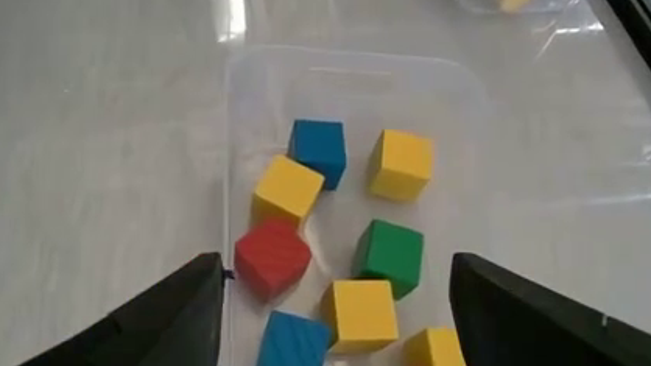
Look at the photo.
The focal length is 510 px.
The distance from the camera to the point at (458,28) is 43.4 centimetres.
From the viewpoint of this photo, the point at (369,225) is 28.2 centimetres away.
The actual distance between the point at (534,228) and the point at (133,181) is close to 25.8 centimetres.
